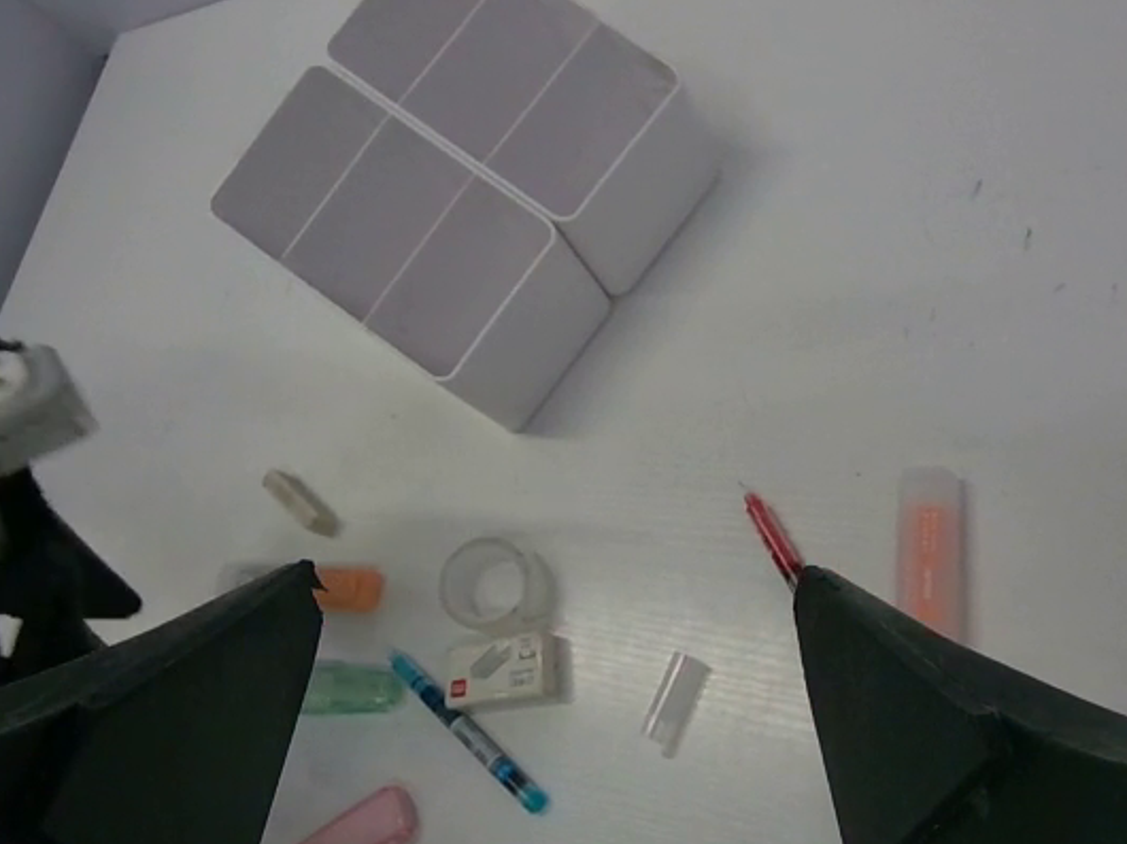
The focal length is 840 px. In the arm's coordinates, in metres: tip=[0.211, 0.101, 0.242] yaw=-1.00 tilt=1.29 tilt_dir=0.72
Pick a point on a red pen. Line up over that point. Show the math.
Red pen: pixel (772, 536)
Where the gripper would land: (827, 716)
Gap right in the image ≈ -0.015 m
Gap up in the image ≈ 0.077 m
Image right, in the arm's axes = (cos(yaw), sin(yaw)) = (cos(-1.00), sin(-1.00)) = (0.540, -0.841)
Image up, in the arm's axes = (-sin(yaw), cos(yaw)) = (0.841, 0.540)
Move = gap right × image right + gap up × image up = -0.015 × (0.540, -0.841) + 0.077 × (0.841, 0.540) = (0.057, 0.054) m
New position = tip + move = (0.211, 0.101) + (0.057, 0.054) = (0.268, 0.155) m
Distance to move = √(0.057² + 0.054²) = 0.079 m
Lined up before the move (within 0.02 m)? 0.079 ≥ 0.02, so no
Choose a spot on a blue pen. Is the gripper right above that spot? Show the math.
Blue pen: pixel (479, 745)
Where the gripper would land: (827, 716)
Gap right in the image ≈ -0.160 m
Gap up in the image ≈ -0.007 m
Image right, in the arm's axes = (cos(yaw), sin(yaw)) = (cos(-1.00), sin(-1.00)) = (0.540, -0.841)
Image up, in the arm's axes = (-sin(yaw), cos(yaw)) = (0.841, 0.540)
Move = gap right × image right + gap up × image up = -0.160 × (0.540, -0.841) + (-0.007) × (0.841, 0.540) = (-0.092, 0.131) m
New position = tip + move = (0.211, 0.101) + (-0.092, 0.131) = (0.119, 0.232) m
Distance to move = √((-0.092)² + 0.131²) = 0.160 m
Lined up (within 0.02 m)? 0.160 ≥ 0.02, so no
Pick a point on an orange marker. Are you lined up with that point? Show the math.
Orange marker: pixel (930, 494)
Where the gripper would land: (827, 716)
Gap right in the image ≈ 0.052 m
Gap up in the image ≈ 0.087 m
Image right, in the arm's axes = (cos(yaw), sin(yaw)) = (cos(-1.00), sin(-1.00)) = (0.540, -0.841)
Image up, in the arm's axes = (-sin(yaw), cos(yaw)) = (0.841, 0.540)
Move = gap right × image right + gap up × image up = 0.052 × (0.540, -0.841) + 0.087 × (0.841, 0.540) = (0.101, 0.003) m
New position = tip + move = (0.211, 0.101) + (0.101, 0.003) = (0.312, 0.104) m
Distance to move = √(0.101² + 0.003²) = 0.101 m
Lined up (within 0.02 m)? 0.101 ≥ 0.02, so no
